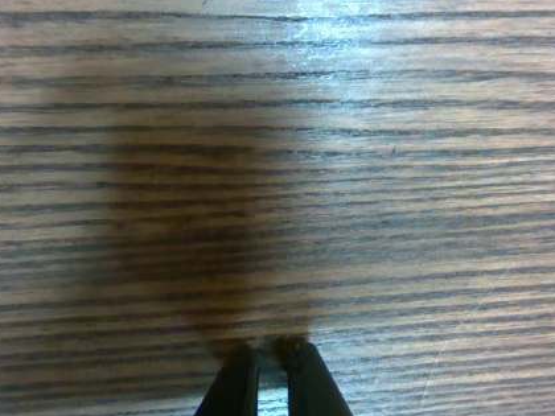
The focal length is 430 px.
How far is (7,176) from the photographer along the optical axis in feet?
0.27

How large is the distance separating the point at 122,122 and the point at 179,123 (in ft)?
0.04

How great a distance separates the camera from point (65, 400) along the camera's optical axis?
0.302 ft

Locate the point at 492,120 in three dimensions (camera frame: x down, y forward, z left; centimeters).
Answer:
(-1.8, 9.0, -4.4)

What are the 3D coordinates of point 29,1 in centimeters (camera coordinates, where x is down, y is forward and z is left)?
(-3.7, 7.6, 4.5)

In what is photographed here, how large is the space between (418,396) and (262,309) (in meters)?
0.04

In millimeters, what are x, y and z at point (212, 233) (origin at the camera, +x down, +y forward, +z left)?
(5, 88, 14)

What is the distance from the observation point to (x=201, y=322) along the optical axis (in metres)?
0.09

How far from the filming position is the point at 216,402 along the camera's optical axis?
6.7 centimetres

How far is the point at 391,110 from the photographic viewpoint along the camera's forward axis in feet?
0.29

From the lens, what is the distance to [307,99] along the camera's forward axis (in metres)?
0.09

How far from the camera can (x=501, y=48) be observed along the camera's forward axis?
0.09 metres

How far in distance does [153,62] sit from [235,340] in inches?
2.35

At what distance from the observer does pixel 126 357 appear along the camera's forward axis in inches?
3.61

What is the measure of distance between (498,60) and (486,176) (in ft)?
0.08

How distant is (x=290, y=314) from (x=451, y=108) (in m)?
0.06

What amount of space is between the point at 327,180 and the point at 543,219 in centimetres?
5.0

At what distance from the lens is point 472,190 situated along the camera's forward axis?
0.09m
